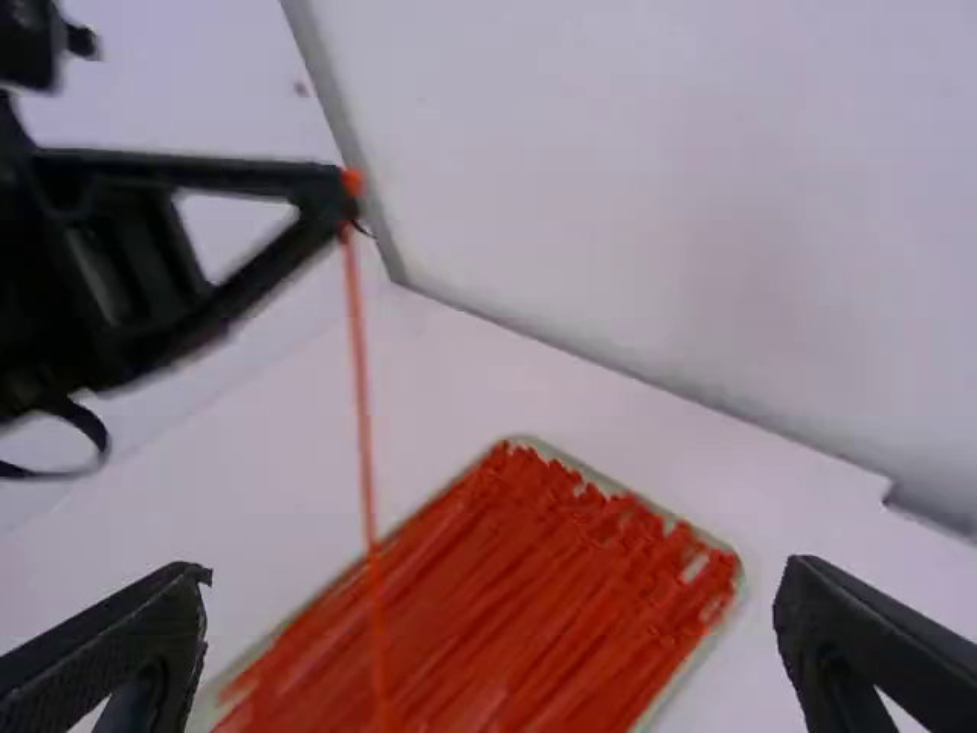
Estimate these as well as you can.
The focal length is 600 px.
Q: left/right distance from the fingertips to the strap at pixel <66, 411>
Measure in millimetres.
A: 118 millimetres to the left.
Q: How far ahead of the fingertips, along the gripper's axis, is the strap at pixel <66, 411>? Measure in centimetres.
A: Approx. 7.2 centimetres.
